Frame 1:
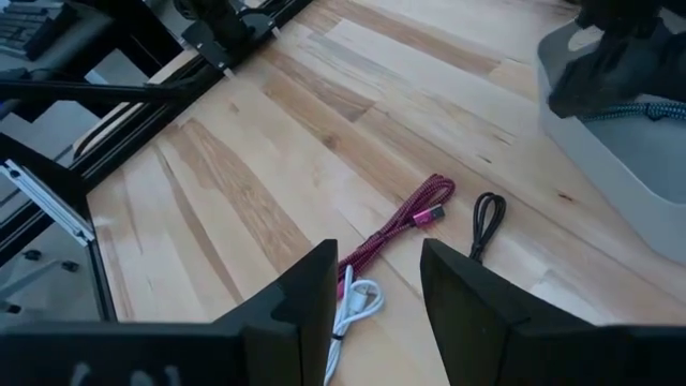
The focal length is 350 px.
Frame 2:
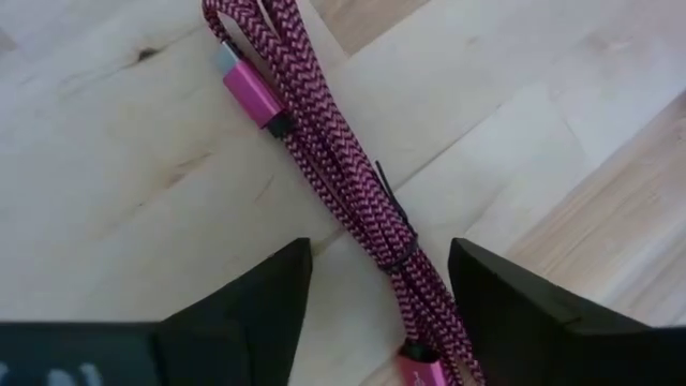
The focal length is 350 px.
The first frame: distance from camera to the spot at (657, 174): 10.9 inches
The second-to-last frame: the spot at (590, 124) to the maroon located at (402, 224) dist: 7.7 inches
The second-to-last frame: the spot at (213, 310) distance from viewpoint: 14.5 inches
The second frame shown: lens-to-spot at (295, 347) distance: 3.5 inches
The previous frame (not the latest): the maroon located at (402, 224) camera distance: 12.9 inches
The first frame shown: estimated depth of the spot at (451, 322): 3.2 inches
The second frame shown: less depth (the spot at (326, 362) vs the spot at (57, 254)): the spot at (57, 254)
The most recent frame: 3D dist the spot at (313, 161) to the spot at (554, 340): 2.8 inches
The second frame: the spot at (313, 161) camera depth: 4.0 inches
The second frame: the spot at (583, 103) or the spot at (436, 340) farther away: the spot at (583, 103)
